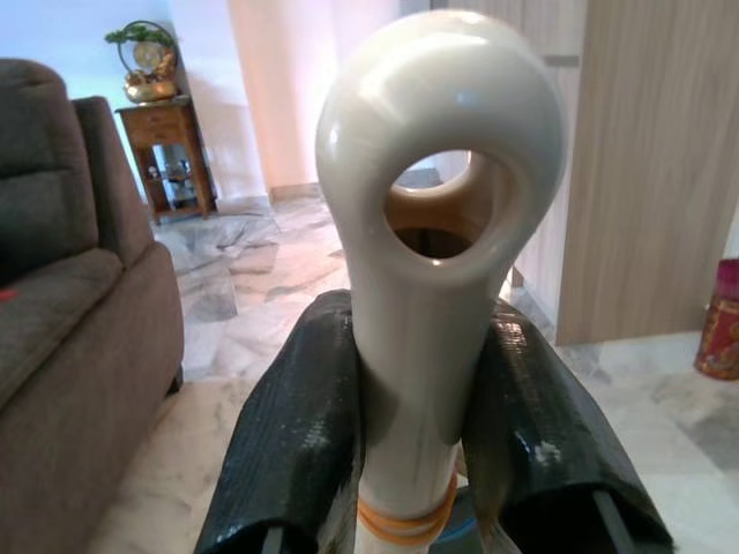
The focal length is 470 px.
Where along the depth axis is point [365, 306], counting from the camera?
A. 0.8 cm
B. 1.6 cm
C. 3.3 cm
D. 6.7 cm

D

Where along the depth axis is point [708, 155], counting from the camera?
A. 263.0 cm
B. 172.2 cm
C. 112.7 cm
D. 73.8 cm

C

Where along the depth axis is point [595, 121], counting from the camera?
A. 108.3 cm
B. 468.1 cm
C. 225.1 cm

A

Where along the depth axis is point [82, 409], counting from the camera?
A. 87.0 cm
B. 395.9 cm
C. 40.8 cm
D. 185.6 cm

A

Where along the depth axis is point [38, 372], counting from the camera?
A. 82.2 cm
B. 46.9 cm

A

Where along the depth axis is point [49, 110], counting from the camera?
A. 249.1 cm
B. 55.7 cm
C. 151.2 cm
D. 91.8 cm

D

